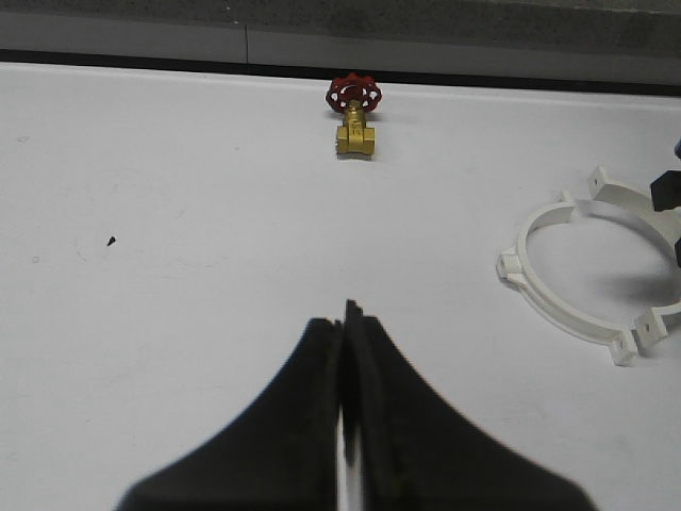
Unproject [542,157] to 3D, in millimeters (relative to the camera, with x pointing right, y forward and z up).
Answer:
(190, 497, 71)

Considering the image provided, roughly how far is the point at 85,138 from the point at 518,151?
15.62 inches

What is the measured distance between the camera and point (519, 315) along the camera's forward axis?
0.378 meters

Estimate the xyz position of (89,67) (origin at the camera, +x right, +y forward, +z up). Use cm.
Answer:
(-25.5, 53.3, 16.6)

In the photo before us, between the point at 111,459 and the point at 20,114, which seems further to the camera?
the point at 20,114

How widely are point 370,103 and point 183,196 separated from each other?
198 millimetres

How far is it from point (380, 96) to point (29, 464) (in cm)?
39.2

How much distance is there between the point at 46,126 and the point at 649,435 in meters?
0.526

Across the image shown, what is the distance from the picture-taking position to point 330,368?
97mm

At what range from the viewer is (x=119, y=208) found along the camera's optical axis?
0.415 m

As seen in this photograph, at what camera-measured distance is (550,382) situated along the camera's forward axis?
1.133ft

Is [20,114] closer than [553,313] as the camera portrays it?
No

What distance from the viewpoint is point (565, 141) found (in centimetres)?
51.5

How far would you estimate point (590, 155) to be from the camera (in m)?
0.503

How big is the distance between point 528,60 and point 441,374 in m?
0.365

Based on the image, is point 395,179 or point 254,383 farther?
point 395,179

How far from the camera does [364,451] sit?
0.077 meters

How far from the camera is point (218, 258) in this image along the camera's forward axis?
0.391 metres

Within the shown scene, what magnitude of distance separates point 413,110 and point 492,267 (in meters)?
0.201

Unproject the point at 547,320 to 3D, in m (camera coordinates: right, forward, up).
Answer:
(0.148, 0.376, -0.064)

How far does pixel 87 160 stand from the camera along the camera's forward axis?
447 millimetres

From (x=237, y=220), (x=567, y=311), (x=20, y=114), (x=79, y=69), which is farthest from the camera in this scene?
(x=79, y=69)

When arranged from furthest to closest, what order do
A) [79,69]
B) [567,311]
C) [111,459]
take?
[79,69]
[567,311]
[111,459]
